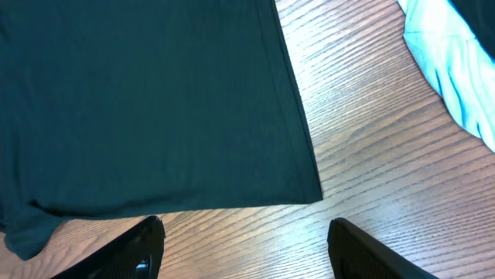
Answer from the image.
- the black garment @ (153, 126) ahead of fingertips along the gripper's axis (mm): 242
- Camera frame vertical offset sign from the gripper's centerline for the cloth @ (454, 61): up
- the dark fabric @ (478, 20) distance (gripper tips) (mm): 265
